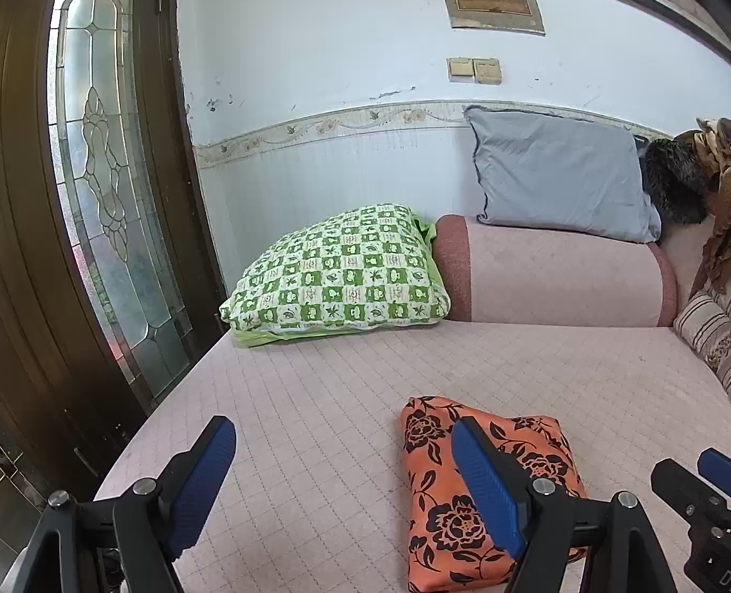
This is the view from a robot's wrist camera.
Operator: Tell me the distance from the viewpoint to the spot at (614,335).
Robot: approximately 66.4cm
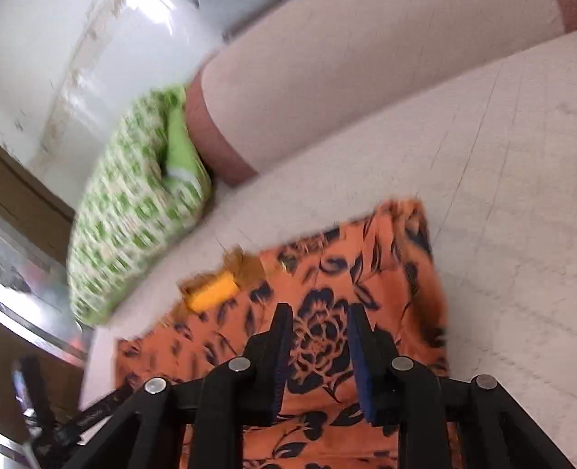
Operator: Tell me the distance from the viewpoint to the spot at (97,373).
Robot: approximately 45.6cm
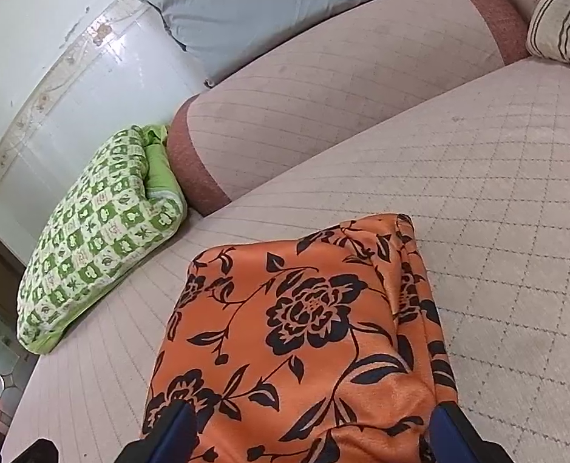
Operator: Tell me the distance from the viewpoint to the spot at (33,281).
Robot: approximately 70.4cm
